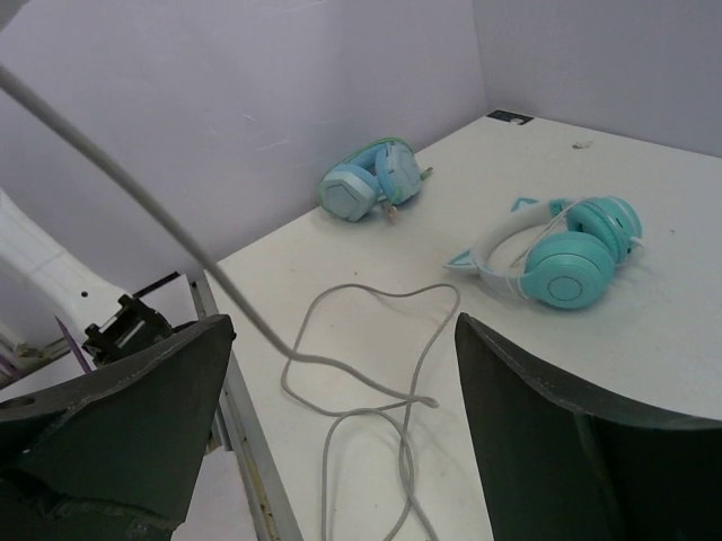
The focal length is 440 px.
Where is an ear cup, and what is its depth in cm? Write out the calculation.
Position in the image: (570, 265)
Endpoints: (563, 307), (576, 232)
Size in pixels = √((576 − 563)² + (307 − 232)²) = 76 px
Actual size ≈ 7.9 cm
Depth = focal length × actual size ÷ size in pixels = 440 × 7.9 ÷ 76 = 45.7 cm
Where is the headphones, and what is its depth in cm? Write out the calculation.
Position in the image: (379, 174)
Endpoints: (323, 208), (414, 158)
Size in pixels = √((414 − 323)² + (208 − 158)²) = 104 px
Actual size ≈ 17.7 cm
Depth = focal length × actual size ÷ size in pixels = 440 × 17.7 ÷ 104 = 74.9 cm
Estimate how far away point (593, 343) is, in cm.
44.5
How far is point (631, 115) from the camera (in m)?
0.684
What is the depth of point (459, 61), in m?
0.892
